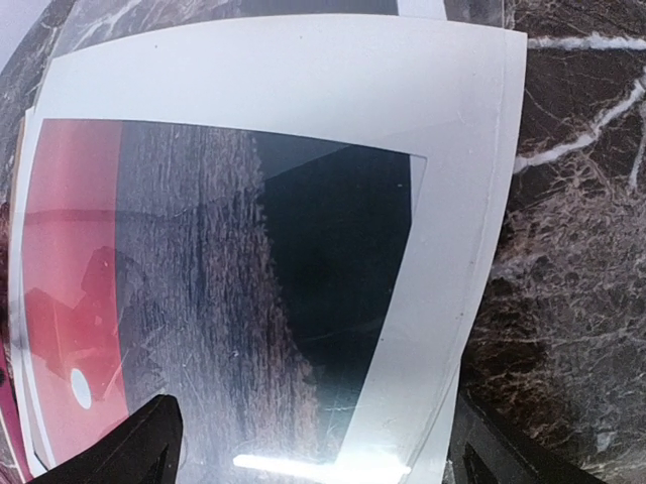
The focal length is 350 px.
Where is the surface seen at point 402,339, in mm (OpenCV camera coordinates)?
(27, 29, 101)

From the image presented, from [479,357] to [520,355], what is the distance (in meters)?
0.013

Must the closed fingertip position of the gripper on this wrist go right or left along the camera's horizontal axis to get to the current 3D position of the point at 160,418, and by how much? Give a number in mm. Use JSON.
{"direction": "left", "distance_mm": 43}

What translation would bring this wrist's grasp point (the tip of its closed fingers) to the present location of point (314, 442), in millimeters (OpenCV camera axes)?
(0, 19, 16)

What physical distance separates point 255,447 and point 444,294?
0.092 meters

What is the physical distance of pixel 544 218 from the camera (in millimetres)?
87

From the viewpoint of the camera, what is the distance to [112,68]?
160 millimetres

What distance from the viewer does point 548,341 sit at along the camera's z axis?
85 millimetres

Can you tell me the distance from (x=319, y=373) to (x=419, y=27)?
0.122 meters

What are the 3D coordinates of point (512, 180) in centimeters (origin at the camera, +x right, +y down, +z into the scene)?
(5.9, -1.8, 9.1)

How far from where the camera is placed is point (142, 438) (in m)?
0.070

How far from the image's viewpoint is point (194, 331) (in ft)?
0.422

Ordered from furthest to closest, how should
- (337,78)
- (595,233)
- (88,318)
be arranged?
(88,318), (337,78), (595,233)

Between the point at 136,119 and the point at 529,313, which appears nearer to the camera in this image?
the point at 529,313

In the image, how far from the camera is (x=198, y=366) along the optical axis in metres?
0.128

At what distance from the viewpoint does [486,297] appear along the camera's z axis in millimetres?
93

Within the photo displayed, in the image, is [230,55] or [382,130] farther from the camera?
[230,55]

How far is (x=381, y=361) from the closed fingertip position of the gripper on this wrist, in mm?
27

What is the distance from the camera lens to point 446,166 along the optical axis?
9.6 cm

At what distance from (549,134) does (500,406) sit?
86 mm

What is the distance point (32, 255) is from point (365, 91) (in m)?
0.236

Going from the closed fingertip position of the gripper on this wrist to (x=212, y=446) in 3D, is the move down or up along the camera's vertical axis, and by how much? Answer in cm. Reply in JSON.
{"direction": "down", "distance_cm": 3.6}

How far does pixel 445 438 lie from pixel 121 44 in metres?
0.248

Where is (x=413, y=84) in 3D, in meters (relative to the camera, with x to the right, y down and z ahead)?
(0.032, -0.050, 0.099)

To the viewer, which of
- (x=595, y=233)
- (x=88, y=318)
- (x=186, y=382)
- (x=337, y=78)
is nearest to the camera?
(x=595, y=233)

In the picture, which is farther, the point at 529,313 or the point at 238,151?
the point at 238,151

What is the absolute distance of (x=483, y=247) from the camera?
9.2 centimetres
